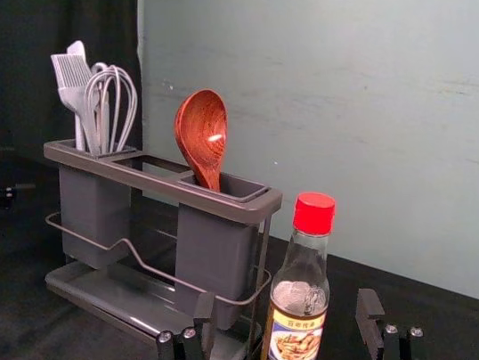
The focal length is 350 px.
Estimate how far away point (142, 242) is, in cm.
50.7
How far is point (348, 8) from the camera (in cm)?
73.2
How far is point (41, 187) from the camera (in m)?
0.651
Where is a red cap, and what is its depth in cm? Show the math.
Position in the image: (313, 216)
Edges: (295, 210), (333, 216)
Size in pixels = √((333 - 295)² + (216 - 210)²) = 38 px
Actual size ≈ 2.7 cm
Depth = focal length × actual size / size in pixels = 350 × 2.7 / 38 = 24.9 cm
